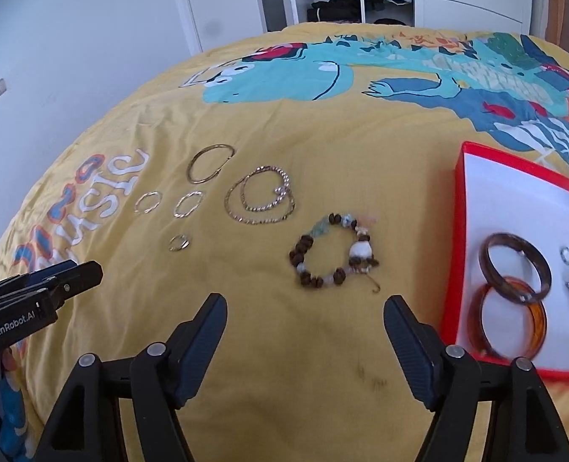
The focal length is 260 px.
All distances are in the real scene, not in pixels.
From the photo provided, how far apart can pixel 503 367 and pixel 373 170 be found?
0.734ft

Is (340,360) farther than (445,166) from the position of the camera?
No

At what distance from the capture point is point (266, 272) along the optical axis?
0.665ft

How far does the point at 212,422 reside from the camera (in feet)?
0.440

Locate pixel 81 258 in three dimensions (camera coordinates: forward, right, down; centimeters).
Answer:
(24.4, -24.7, 3.3)

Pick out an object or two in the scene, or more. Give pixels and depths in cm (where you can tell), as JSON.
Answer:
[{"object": "amber bangle", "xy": [511, 322]}, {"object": "yellow bedspread", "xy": [341, 145], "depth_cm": 28.3}, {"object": "dark brown bangle", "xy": [514, 266]}, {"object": "tiny ring", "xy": [568, 255]}]

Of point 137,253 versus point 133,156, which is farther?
point 133,156

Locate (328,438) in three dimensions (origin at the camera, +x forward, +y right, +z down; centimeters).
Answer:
(11.8, 2.3, 12.5)

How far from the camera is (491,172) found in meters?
0.203

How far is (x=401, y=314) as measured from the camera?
3.47 inches

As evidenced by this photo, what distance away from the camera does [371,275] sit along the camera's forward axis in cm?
18.3

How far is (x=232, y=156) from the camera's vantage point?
1.027 ft

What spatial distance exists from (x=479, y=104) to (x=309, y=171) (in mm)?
332

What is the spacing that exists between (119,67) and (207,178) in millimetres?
1791

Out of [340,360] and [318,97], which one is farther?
[318,97]

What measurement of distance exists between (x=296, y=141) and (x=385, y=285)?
0.203 metres

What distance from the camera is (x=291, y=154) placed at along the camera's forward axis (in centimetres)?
28.8

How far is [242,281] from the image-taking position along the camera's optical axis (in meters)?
0.201
